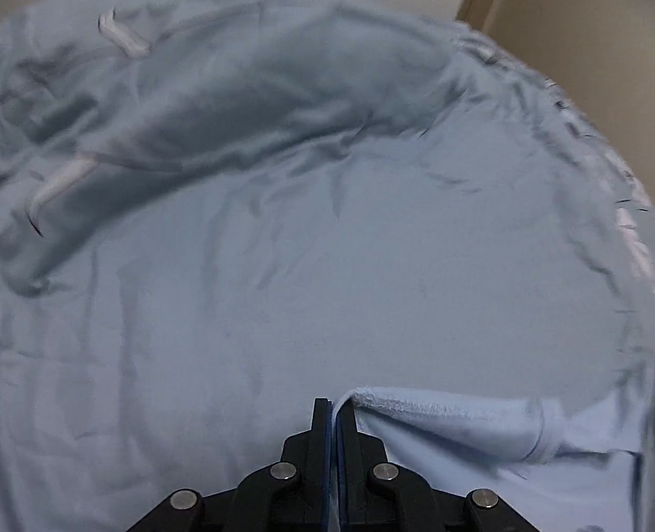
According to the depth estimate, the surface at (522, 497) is 13.2 centimetres from the camera.
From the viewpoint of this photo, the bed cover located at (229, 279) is 20.2 centimetres away.
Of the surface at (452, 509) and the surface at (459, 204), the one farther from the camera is the surface at (459, 204).
